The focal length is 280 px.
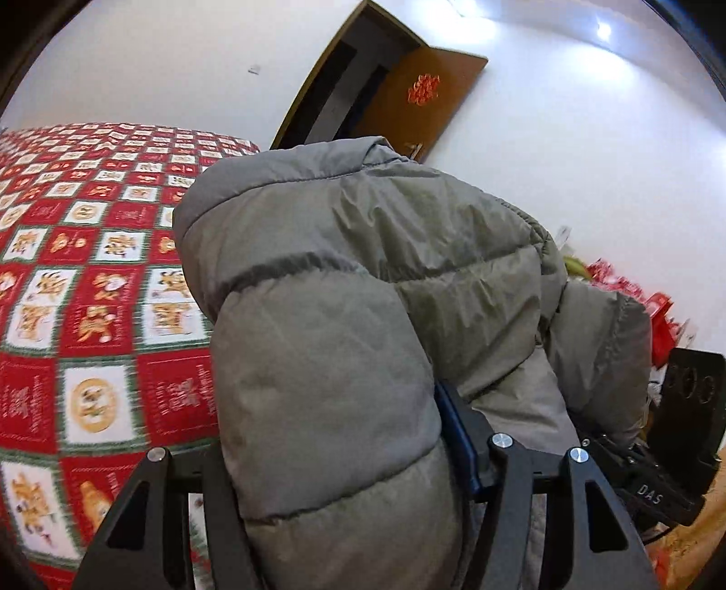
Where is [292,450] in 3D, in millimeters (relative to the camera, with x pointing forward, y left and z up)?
(67, 20, -36)

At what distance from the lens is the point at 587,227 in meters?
1.09

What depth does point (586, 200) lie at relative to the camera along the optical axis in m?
1.07

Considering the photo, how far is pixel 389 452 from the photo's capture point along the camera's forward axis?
0.07m

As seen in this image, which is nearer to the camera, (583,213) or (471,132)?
(583,213)

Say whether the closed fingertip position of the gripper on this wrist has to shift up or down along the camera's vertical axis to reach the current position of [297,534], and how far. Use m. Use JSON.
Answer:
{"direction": "down", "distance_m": 0.020}

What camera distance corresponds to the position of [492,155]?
4.727ft

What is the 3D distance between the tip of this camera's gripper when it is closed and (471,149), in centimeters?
193.6

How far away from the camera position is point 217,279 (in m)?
0.09

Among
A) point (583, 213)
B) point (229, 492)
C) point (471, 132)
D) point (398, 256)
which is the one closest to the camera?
point (229, 492)

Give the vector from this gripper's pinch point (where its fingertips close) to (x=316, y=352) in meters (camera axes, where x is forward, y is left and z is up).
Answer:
(-0.047, 0.015, 0.024)

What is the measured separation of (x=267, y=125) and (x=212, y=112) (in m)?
0.42

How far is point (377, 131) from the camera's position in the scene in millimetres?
2063

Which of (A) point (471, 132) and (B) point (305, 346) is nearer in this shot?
(B) point (305, 346)

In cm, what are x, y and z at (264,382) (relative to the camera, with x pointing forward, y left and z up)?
(7.6, 3.0, -2.0)

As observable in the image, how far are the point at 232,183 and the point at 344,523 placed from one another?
0.14 metres

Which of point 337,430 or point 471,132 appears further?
point 471,132

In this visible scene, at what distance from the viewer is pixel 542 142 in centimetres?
119.2

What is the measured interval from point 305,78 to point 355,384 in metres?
2.11

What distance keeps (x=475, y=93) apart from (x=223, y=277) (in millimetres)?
2217

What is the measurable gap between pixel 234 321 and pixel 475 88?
226.2 cm

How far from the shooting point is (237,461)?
0.06 m

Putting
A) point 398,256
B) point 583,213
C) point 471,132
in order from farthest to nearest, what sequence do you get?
point 471,132 → point 583,213 → point 398,256

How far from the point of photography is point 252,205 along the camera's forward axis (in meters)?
0.11

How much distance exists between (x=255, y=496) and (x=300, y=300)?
2.44 inches

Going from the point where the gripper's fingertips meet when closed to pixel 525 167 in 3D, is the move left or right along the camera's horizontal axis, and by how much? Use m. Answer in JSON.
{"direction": "right", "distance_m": 0.947}

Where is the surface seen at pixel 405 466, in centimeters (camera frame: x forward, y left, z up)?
(7.3, -1.1, -4.4)
